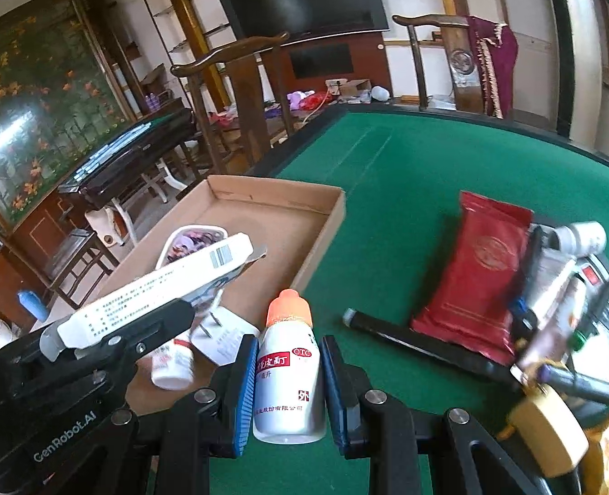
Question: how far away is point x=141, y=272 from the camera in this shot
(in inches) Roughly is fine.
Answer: 12

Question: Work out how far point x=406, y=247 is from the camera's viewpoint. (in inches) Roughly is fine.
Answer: 10

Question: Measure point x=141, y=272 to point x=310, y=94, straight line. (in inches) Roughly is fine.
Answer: 88

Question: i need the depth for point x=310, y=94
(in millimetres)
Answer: 2090

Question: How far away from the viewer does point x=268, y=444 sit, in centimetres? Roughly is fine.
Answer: 16

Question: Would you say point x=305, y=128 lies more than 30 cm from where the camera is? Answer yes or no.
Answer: yes

